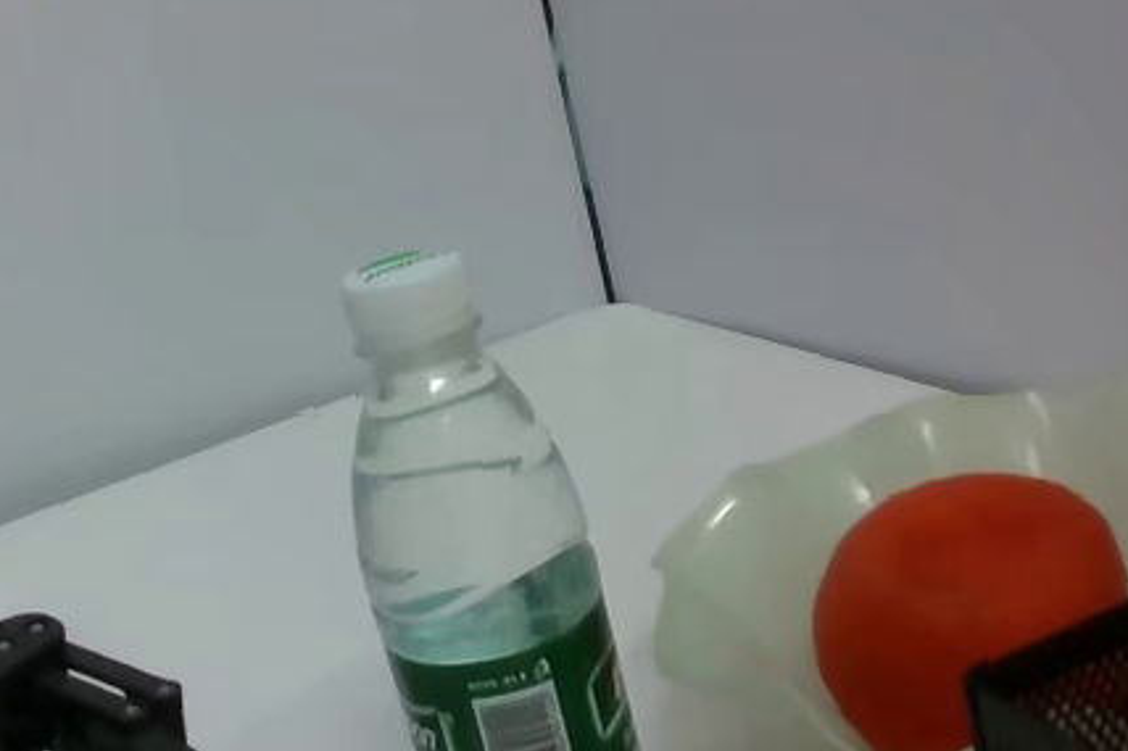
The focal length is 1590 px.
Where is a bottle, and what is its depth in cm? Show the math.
Pixel: (480, 570)
Endpoints: (375, 613), (593, 562)
Size in pixels = √((593 − 375)² + (613 − 562)²) = 224 px
True size ≈ 5.7 cm
Depth = focal length × true size ÷ size in pixels = 1590 × 5.7 ÷ 224 = 40.5 cm
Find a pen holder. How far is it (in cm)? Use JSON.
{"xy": [1066, 712], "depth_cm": 29.2}
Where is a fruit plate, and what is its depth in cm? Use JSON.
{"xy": [744, 562], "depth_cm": 50.1}
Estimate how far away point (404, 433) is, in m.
0.392
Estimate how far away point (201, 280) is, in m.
0.880
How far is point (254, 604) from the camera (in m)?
0.672
